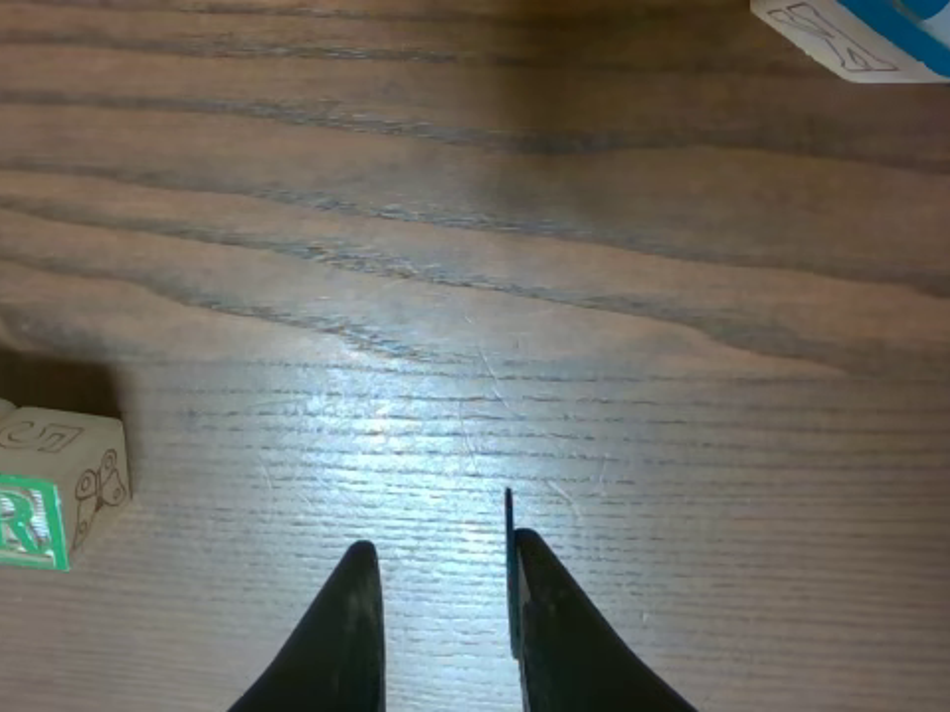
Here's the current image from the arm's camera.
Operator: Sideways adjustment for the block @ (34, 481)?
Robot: 3.6 inches left, more or less.
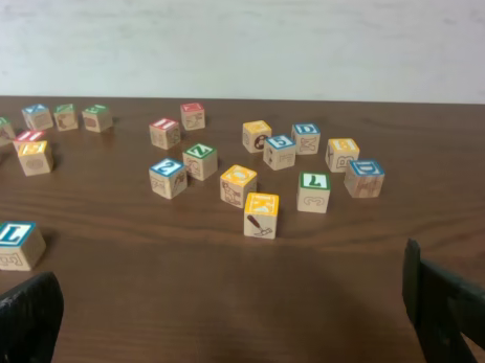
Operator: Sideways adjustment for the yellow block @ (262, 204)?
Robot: 1.3 inches right, more or less.
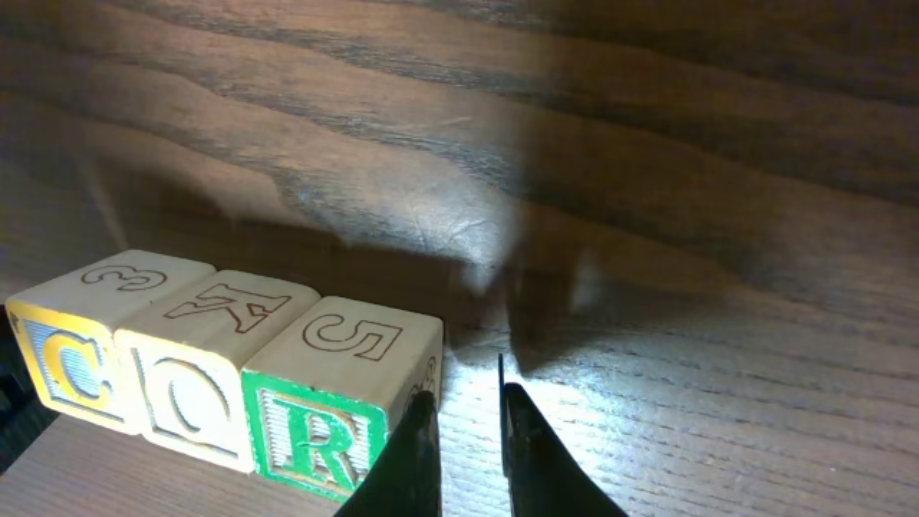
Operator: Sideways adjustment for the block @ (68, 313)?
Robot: 3.1 inches left, more or less.
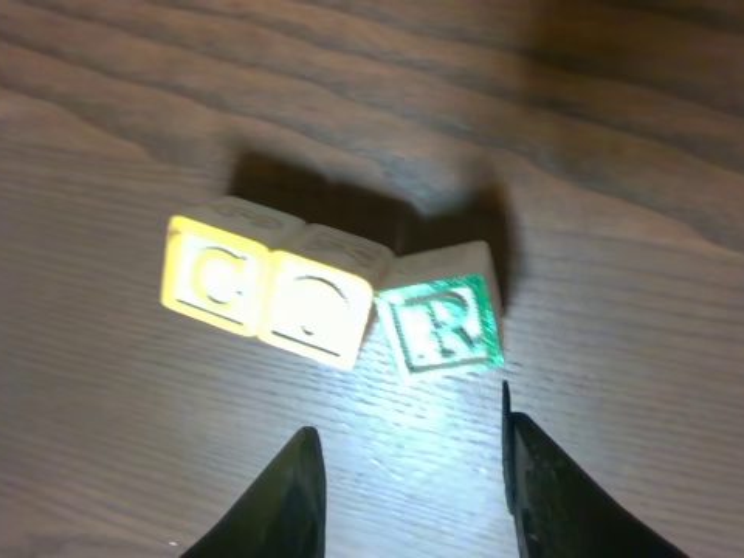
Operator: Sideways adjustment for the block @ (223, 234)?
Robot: 1.9 inches left, more or less.
